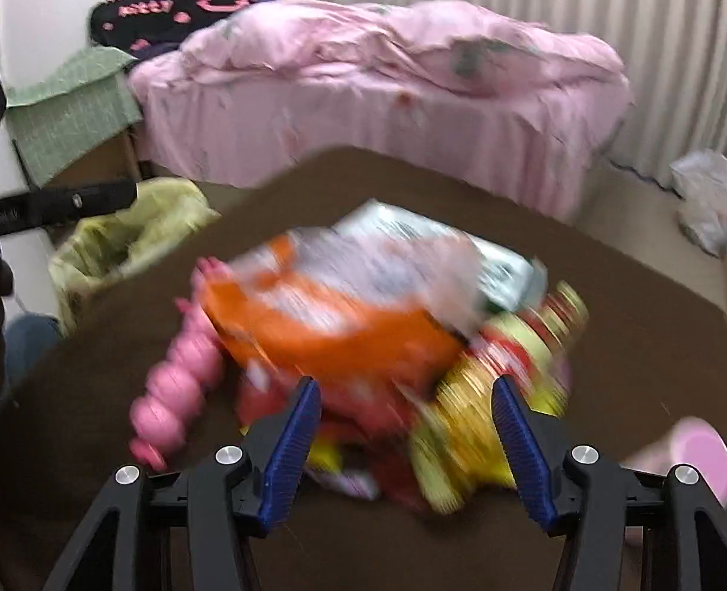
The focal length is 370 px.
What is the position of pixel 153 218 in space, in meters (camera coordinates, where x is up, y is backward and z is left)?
(0.093, -0.395, 0.262)

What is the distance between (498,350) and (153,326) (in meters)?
0.24

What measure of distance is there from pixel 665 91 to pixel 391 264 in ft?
6.89

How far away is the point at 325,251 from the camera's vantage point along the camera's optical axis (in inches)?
10.01

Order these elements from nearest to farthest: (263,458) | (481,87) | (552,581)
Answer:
(263,458) → (552,581) → (481,87)

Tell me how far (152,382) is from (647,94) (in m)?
2.27

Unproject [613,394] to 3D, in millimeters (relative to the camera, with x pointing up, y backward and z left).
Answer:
(-73, -211, -176)

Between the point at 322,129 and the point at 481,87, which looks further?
the point at 322,129

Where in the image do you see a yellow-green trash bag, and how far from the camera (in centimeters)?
(127,232), 42.5 centimeters

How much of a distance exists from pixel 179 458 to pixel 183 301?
11.5cm

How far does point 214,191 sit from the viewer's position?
110.3 cm

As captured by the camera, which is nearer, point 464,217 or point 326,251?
point 326,251

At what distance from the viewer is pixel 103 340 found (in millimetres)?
232

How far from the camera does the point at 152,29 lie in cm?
126.9

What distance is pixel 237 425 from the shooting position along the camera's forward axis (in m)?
0.20

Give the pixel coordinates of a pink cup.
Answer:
[695, 457]

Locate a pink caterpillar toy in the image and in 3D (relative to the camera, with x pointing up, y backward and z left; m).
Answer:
[180, 380], at (-0.049, -0.190, 0.107)

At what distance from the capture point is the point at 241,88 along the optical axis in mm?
721

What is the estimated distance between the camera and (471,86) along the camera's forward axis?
404 millimetres

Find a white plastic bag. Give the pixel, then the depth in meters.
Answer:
(701, 202), 1.025 meters

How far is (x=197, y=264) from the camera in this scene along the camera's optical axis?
0.954 feet
